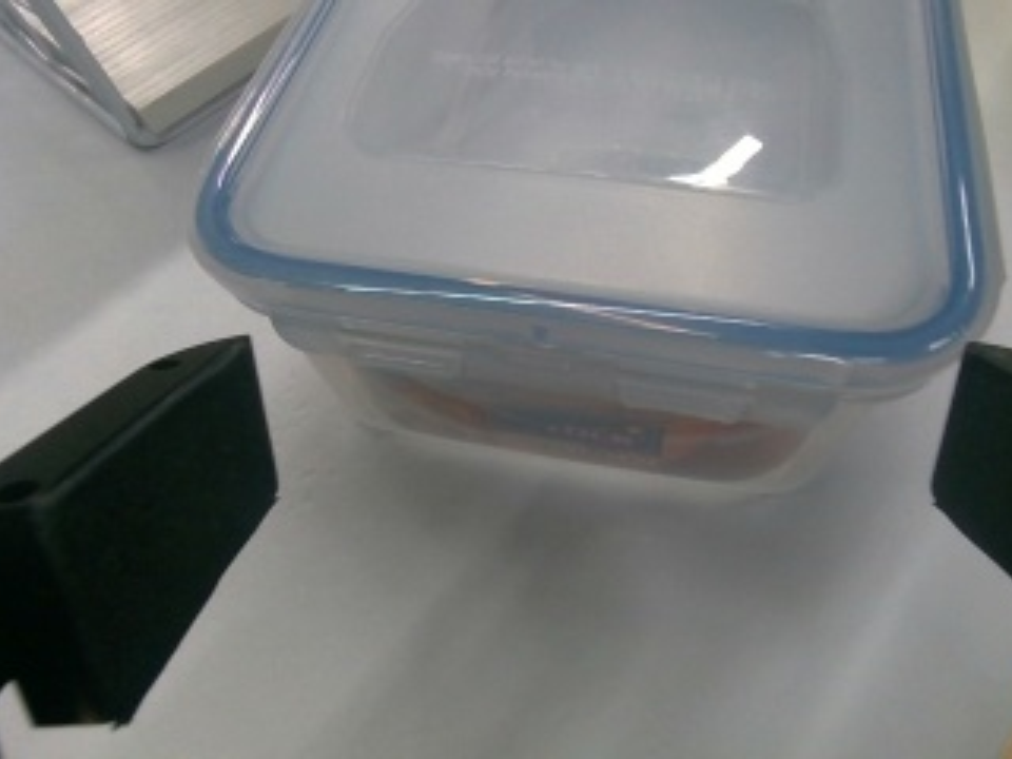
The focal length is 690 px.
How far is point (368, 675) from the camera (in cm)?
13.6
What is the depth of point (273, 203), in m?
0.112
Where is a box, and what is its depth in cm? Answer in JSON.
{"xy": [599, 203], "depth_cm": 11.3}
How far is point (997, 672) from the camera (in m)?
0.132
